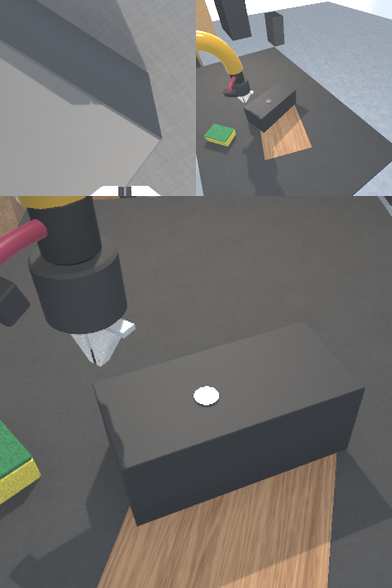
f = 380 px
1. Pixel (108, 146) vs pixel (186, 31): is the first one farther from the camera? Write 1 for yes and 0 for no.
0
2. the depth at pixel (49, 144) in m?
0.153 meters
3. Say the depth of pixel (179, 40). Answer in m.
0.235 meters
